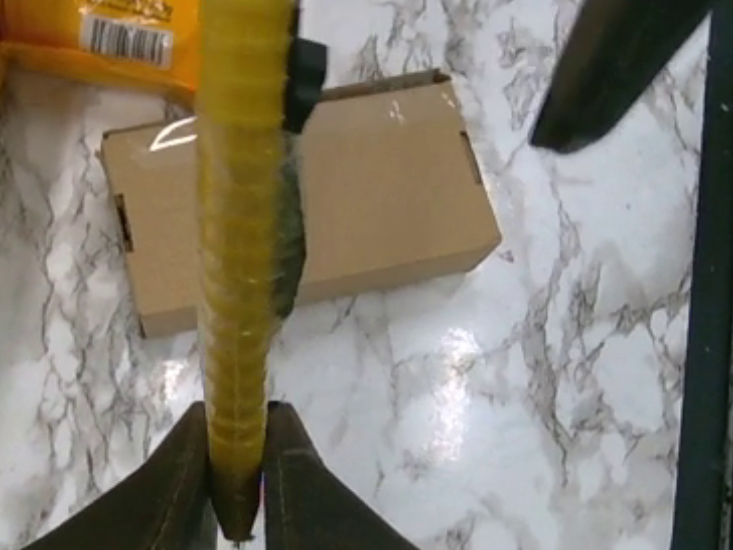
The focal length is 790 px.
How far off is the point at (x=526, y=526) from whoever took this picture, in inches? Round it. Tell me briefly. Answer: The point at (x=526, y=526) lies at roughly 16 inches from the camera.
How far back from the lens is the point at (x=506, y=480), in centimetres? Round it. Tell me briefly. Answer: Measured from the camera, the point at (x=506, y=480) is 41 centimetres away.
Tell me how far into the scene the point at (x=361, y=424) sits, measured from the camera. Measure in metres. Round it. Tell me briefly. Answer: Measured from the camera, the point at (x=361, y=424) is 0.41 metres away.
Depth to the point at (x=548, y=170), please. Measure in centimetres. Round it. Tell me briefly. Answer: The camera is separated from the point at (x=548, y=170) by 48 centimetres.
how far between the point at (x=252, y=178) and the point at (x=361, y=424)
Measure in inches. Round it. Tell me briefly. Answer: The point at (x=361, y=424) lies at a distance from the point at (x=252, y=178) of about 13 inches.
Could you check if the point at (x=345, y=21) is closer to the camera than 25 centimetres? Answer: no
